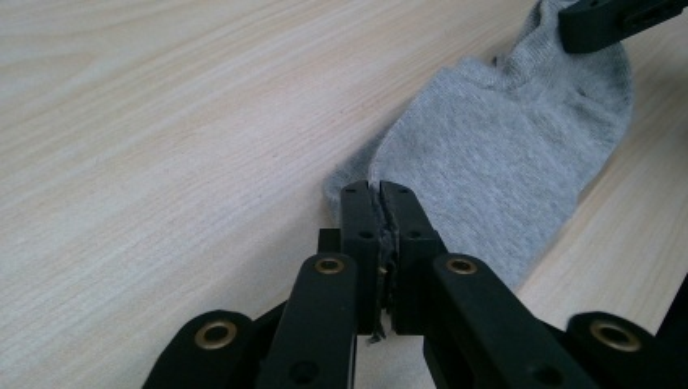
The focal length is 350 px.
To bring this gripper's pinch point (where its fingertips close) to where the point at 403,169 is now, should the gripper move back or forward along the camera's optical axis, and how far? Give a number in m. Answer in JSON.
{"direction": "forward", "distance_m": 0.023}

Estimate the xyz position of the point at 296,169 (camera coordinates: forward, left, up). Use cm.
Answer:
(14.4, 2.0, 1.0)

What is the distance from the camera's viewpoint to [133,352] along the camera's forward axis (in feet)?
0.347

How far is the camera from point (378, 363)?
11.5 cm

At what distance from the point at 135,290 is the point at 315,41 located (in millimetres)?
139

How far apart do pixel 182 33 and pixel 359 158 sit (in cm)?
10.5

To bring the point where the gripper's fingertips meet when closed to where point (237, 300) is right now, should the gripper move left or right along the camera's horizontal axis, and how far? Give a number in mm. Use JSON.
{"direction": "left", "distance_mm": 45}

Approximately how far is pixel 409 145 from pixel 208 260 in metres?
0.085

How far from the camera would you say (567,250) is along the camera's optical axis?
0.148 m

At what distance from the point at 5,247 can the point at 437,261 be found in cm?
13.5

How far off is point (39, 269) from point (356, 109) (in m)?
0.132

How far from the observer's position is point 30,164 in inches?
4.97

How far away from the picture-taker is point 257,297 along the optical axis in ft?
0.391

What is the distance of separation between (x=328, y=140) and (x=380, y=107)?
32 millimetres

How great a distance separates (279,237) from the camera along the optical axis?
13.0cm

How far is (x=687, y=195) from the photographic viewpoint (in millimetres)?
176

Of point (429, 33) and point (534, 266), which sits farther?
point (429, 33)

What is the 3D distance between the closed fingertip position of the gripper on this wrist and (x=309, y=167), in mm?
44

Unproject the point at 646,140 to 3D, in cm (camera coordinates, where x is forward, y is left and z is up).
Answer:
(18.9, -16.4, 3.0)

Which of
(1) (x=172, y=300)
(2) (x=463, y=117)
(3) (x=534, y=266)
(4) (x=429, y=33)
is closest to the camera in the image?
(1) (x=172, y=300)

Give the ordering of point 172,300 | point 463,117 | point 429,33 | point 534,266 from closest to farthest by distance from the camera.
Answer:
point 172,300
point 534,266
point 463,117
point 429,33

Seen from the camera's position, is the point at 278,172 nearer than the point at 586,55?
Yes

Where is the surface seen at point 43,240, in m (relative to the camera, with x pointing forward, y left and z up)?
(0.116, 0.100, -0.015)

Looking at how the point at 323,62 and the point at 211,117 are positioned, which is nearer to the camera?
the point at 211,117

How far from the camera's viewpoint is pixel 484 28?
0.209m

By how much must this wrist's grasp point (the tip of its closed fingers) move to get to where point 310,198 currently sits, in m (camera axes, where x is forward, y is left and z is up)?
(0.025, 0.023, 0.006)

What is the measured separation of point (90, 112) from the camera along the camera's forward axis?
0.458 ft
